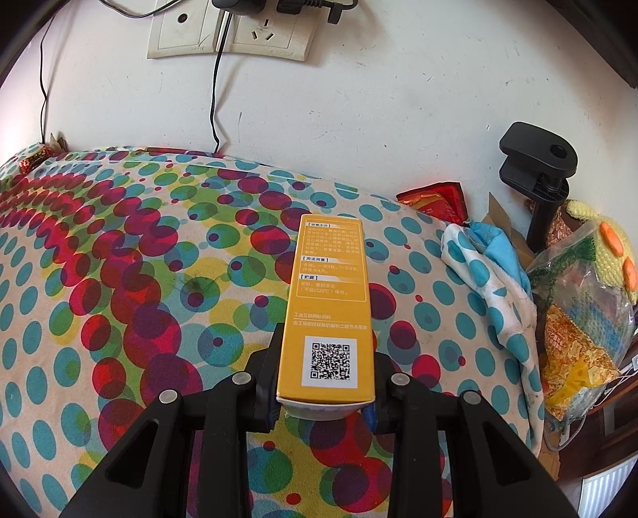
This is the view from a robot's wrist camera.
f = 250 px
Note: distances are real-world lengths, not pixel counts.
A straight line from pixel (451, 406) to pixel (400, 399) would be 2.0 centimetres long.
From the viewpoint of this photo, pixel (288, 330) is 7.8 centimetres away.
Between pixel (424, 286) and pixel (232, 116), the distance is 23.7 centimetres.
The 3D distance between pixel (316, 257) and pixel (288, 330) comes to 3.4 centimetres.
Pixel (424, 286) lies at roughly 18.1 centimetres from the camera.
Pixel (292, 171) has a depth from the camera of 24.5 centimetres.
